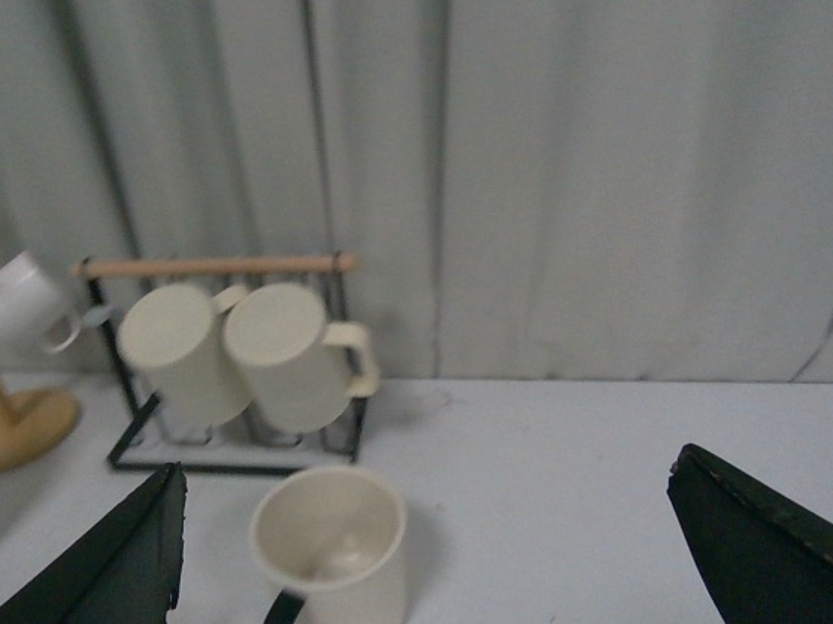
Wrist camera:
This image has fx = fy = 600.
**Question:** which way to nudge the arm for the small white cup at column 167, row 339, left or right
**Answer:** left

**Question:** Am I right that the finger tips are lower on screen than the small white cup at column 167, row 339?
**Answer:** yes

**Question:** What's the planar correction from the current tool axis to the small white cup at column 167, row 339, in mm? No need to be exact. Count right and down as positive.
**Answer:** [-144, 147]

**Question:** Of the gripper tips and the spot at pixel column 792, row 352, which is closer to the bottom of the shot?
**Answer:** the gripper tips

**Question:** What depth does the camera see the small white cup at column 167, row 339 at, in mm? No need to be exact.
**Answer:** 425

